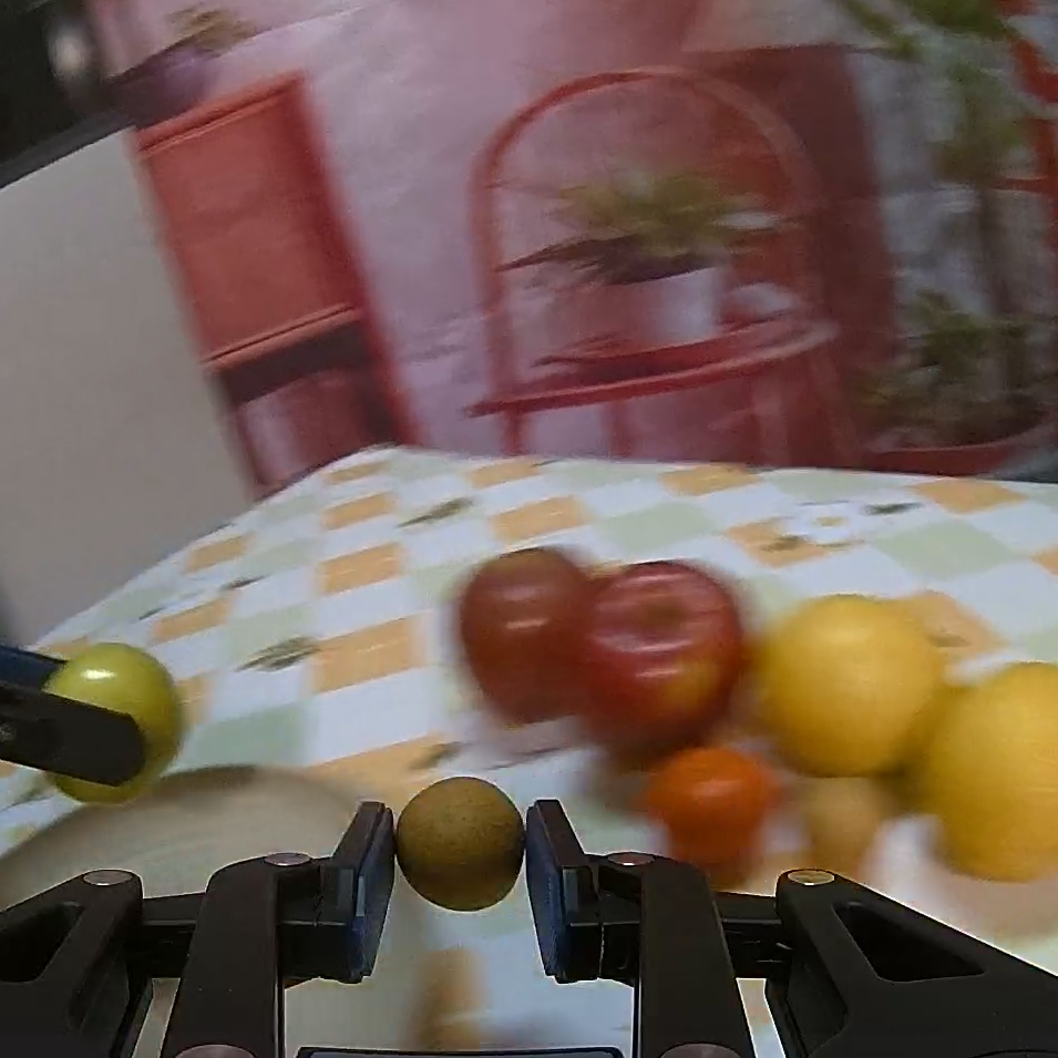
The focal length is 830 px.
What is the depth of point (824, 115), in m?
0.76
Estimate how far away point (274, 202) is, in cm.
78.8
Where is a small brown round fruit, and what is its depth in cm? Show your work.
Pixel: (456, 842)
Opposite edges: (459, 777), (459, 910)
Apparent span = 910 − 777 = 133 px
Real span ≈ 2.4 cm
Distance from the camera = focal length × real span / apparent span = 830 × 2.4 / 133 = 15.0 cm
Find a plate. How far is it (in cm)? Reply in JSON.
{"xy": [198, 822], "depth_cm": 27.6}
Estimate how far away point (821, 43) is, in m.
0.72
